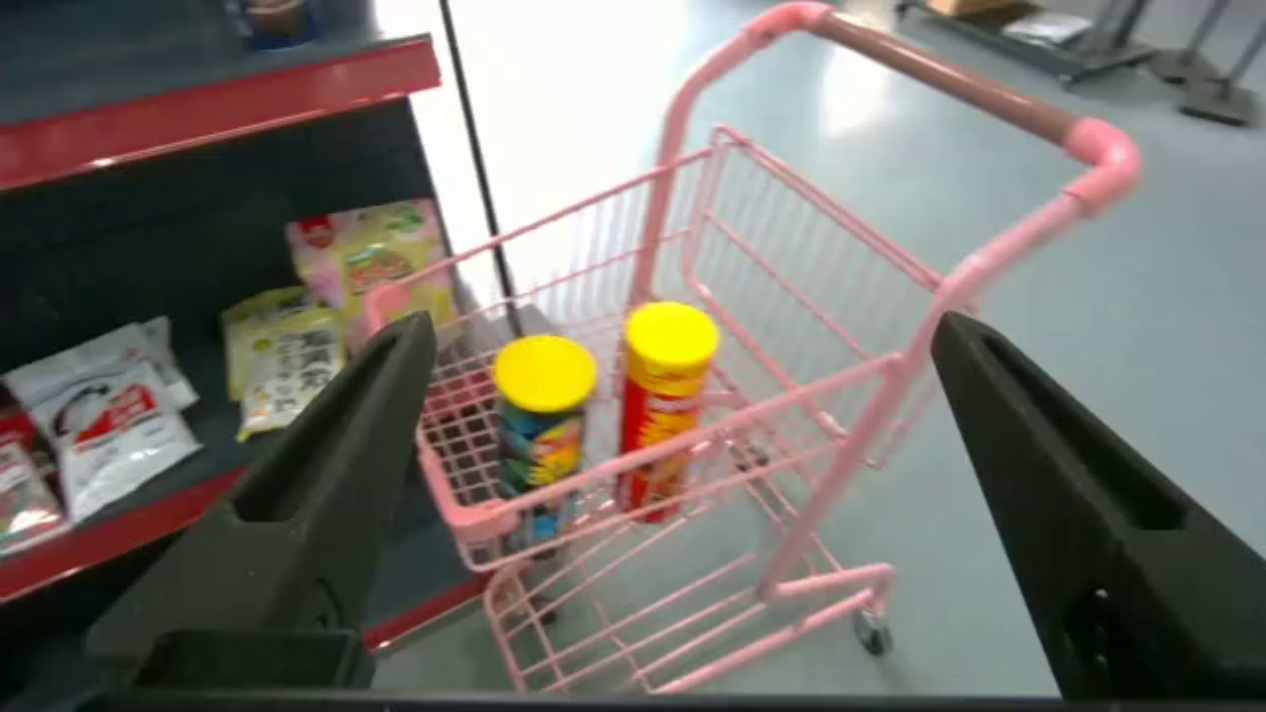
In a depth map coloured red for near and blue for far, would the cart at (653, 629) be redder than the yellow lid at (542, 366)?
no
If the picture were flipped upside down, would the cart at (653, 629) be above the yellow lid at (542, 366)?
yes
